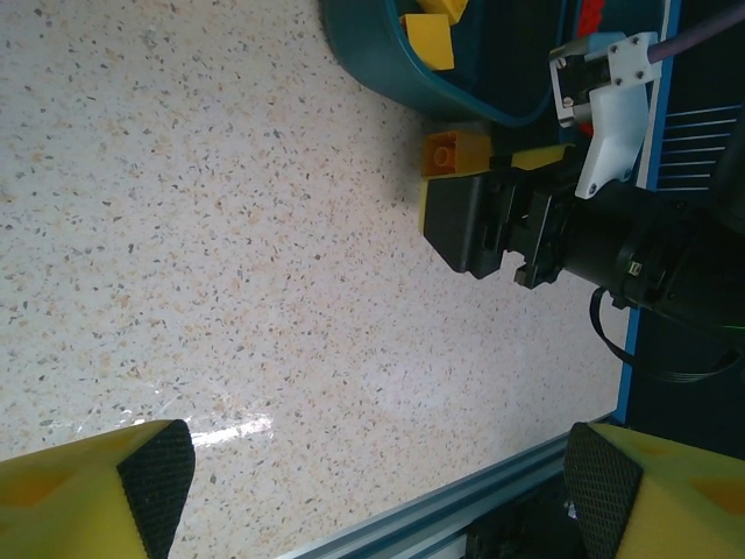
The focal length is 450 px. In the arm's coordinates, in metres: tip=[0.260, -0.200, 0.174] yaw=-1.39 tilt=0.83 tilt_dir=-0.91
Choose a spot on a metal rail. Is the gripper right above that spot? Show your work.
Metal rail: at (466, 512)
Where the gripper would land: (139, 319)
Error right in the image ~ 0.265 m
Error up in the image ~ -0.221 m
Image right, in the arm's axes = (cos(yaw), sin(yaw)) = (cos(-1.39), sin(-1.39)) = (0.180, -0.984)
Image up, in the arm's axes = (-sin(yaw), cos(yaw)) = (0.984, 0.180)
Move = error right * image right + error up * image up = 0.265 * (0.180, -0.984) + (-0.221) * (0.984, 0.180) = (-0.170, -0.301) m
New position = tip + move = (0.260, -0.200) + (-0.170, -0.301) = (0.090, -0.501) m
Length of the move = sqrt((-0.170)**2 + (-0.301)**2) = 0.346 m
Lined up (within 0.02 m)? 0.346 >= 0.02, so no
